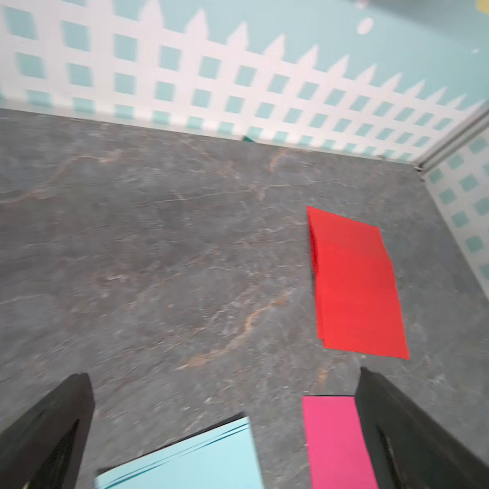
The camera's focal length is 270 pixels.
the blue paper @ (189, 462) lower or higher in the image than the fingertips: lower
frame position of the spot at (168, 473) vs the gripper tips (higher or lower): lower
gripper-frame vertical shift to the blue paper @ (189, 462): down: 21.0 cm
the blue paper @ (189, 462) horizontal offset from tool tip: left: 2.9 cm
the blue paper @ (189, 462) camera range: 26.3 cm
